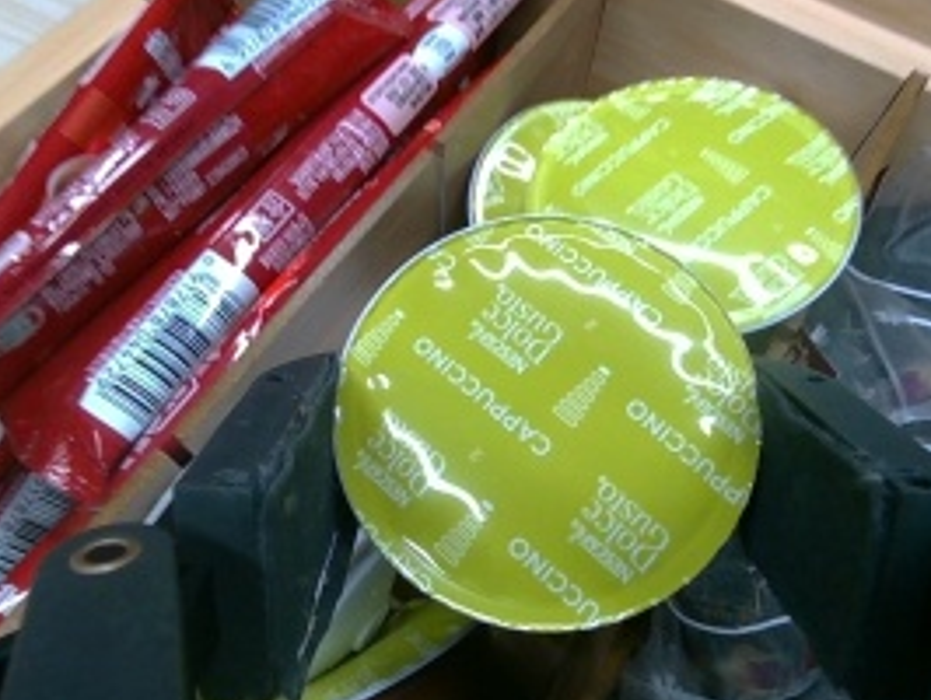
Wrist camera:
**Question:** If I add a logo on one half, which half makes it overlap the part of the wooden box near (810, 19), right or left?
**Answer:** right

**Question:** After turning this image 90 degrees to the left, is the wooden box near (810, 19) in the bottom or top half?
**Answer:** top

